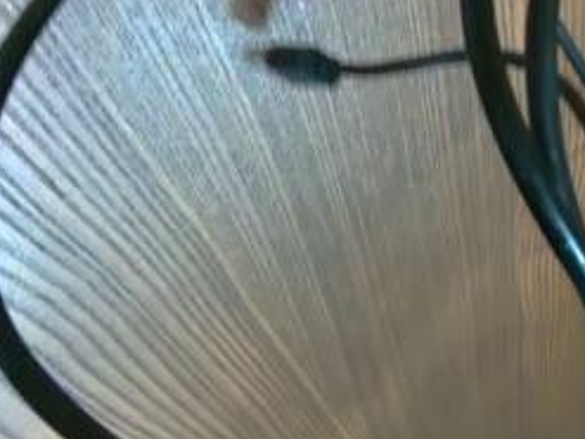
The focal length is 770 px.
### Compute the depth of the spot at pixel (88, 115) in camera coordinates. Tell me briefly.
About 23.6 centimetres.

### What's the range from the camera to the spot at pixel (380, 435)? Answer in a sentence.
That's 48.2 centimetres.

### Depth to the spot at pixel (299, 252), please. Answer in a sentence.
Its depth is about 31.2 centimetres.

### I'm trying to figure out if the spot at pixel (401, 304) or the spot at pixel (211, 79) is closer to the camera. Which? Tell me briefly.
Closer: the spot at pixel (211, 79)

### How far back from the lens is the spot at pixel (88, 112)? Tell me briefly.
Somewhere near 23.5 centimetres.

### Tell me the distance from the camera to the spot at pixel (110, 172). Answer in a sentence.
I'd say 25.5 centimetres.

